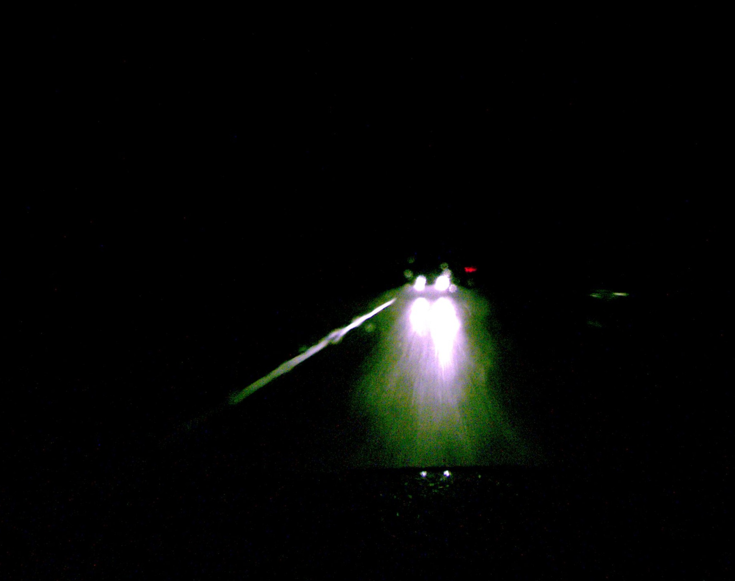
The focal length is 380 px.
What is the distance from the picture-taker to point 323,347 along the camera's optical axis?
29.1 feet

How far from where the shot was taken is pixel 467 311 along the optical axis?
14.7 metres

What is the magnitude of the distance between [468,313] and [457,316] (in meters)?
1.24

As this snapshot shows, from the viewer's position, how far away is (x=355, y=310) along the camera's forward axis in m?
17.6

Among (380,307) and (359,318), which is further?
(380,307)

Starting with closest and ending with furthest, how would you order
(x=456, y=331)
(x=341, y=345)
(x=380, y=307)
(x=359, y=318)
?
(x=341, y=345) < (x=456, y=331) < (x=359, y=318) < (x=380, y=307)

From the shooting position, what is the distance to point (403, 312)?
15.8 meters

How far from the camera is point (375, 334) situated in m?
10.8

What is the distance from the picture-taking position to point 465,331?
32.9ft

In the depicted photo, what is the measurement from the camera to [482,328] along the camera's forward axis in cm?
1042

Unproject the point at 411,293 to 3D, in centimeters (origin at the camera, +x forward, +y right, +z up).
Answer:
(2899, 335, -25)

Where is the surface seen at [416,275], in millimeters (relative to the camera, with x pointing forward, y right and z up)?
(55782, 7085, 2189)

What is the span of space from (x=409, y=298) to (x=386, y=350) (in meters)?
15.8

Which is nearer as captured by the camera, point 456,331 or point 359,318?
point 456,331

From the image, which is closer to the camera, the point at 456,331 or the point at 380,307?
the point at 456,331

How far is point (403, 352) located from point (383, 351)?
1.59ft

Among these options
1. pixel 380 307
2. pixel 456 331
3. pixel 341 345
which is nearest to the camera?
pixel 341 345

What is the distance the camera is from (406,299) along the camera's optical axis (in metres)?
23.3

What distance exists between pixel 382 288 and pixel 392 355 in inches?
999

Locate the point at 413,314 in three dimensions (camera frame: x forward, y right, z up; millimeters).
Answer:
(15030, 1791, -968)

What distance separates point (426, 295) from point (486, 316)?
1247 cm

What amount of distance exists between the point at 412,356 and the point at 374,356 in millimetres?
824

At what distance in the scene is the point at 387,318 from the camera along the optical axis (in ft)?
47.2
